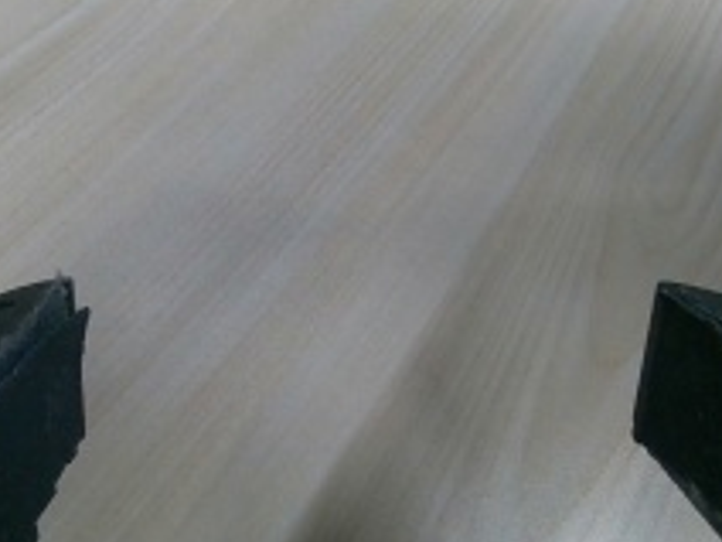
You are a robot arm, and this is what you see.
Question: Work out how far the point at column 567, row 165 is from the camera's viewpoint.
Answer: about 0.197 metres

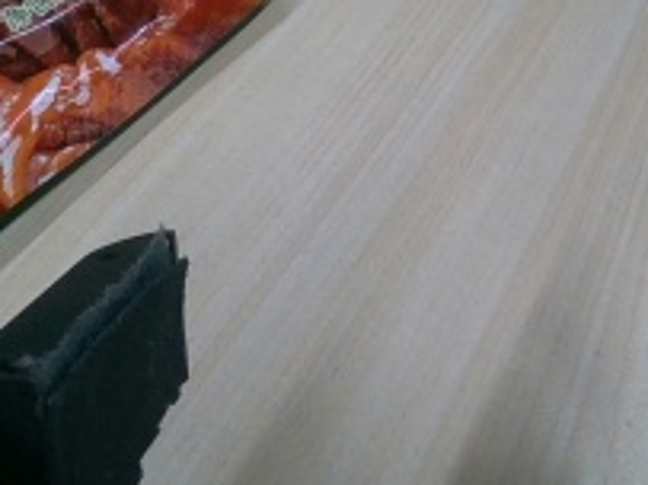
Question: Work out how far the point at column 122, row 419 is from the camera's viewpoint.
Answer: about 0.079 metres

